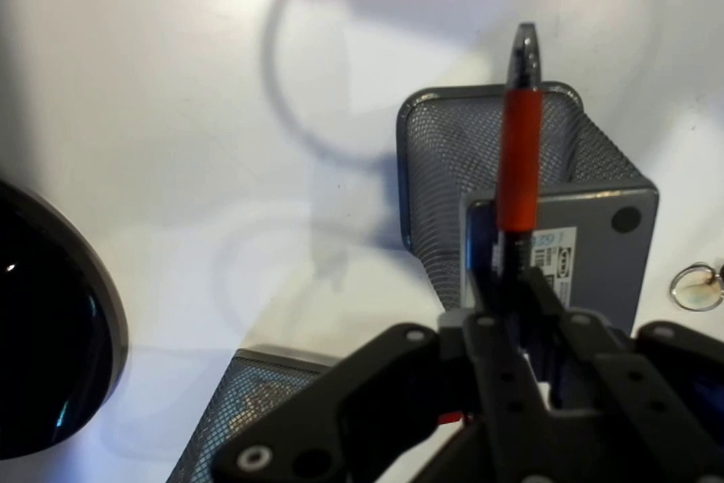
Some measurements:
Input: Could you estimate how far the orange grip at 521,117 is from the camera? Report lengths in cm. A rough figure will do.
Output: About 14cm.
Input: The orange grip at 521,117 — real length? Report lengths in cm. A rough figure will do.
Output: About 4cm.
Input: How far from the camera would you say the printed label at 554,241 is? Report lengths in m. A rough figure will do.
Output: About 0.17m.
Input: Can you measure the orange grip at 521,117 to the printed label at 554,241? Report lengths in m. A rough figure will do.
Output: About 0.05m.
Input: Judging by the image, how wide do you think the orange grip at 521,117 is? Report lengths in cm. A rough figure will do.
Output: About 1cm.
